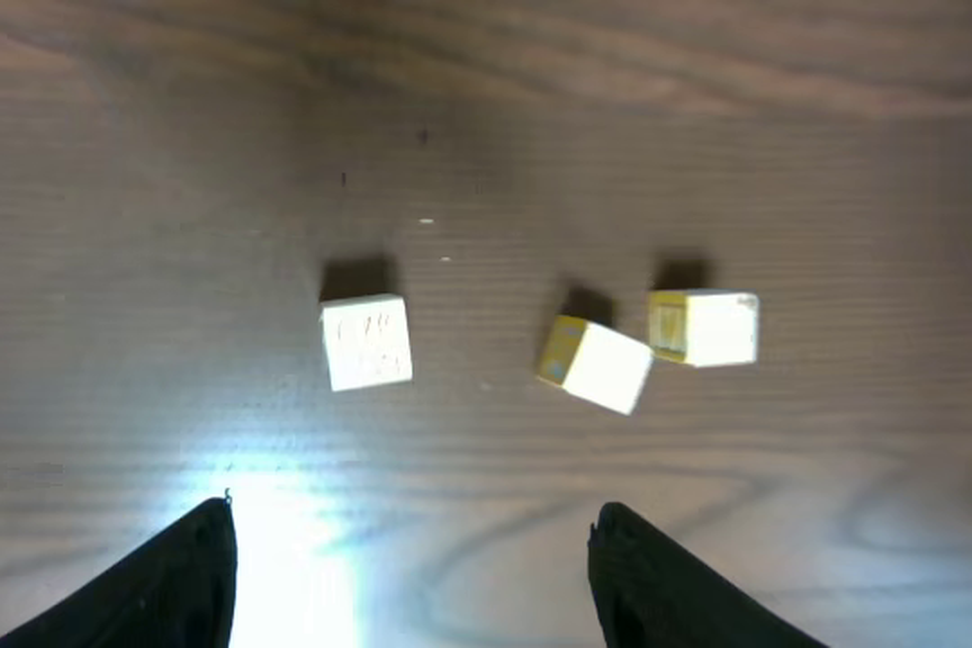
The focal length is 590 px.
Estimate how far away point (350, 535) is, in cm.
25.0
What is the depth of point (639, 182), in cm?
26.3
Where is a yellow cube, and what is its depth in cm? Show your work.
Pixel: (704, 321)
Opposite edges: (703, 290), (703, 366)
Apparent size = 366 - 290 = 76 px
Actual size ≈ 3.2 cm
Distance from the camera = focal length × actual size / apparent size = 590 × 3.2 / 76 = 24.8 cm
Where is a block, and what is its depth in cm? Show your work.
Pixel: (596, 360)
Opposite edges: (547, 345), (643, 381)
Apparent size = √((643 - 547)² + (381 - 345)²) = 103 px
Actual size ≈ 4.1 cm
Distance from the camera = focal length × actual size / apparent size = 590 × 4.1 / 103 = 23.5 cm
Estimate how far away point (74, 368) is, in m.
0.220
